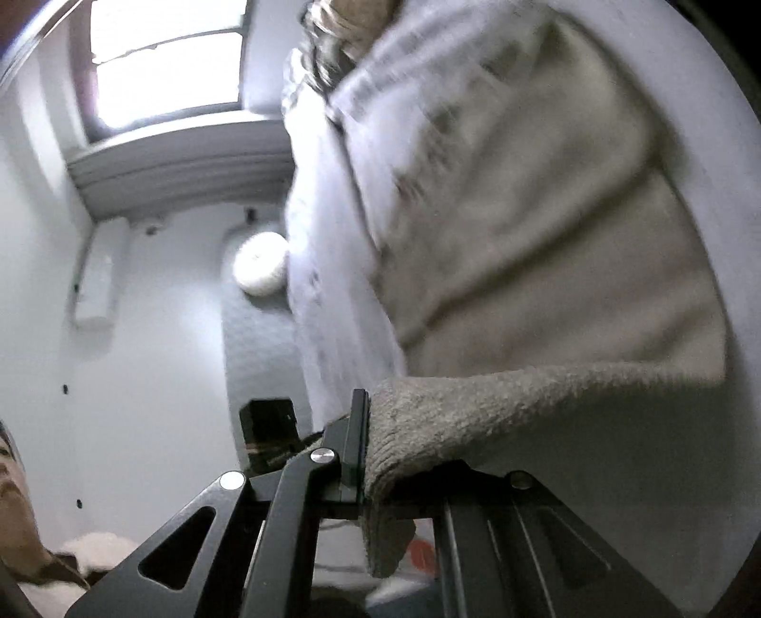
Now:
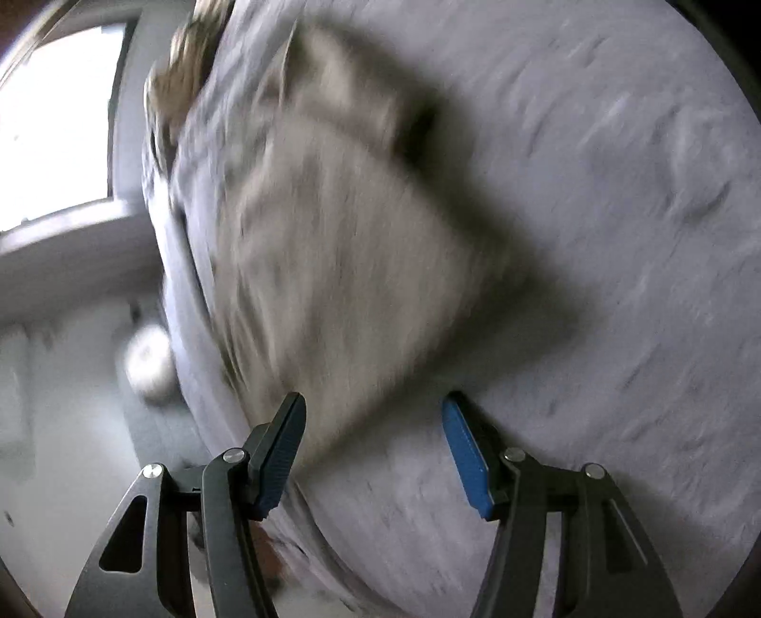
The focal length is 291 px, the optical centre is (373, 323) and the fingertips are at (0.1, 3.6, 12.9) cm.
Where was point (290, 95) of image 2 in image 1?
[541, 67]
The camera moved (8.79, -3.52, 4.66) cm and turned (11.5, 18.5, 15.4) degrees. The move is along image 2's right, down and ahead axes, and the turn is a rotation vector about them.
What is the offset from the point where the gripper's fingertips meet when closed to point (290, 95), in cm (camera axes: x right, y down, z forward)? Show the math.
Same point in image 1: (541, 67)
Lens distortion: too large to triangulate
Depth ≈ 15.3 cm
Right of the camera ≈ -5.9 cm
Down from the camera ≈ -16.3 cm
From the fingertips = (right, down, depth) − fingertips = (-5.9, -16.3, 15.3) − (0.1, 3.6, 12.9) = (-6.0, -19.9, 2.4) cm
Between the fingers? no
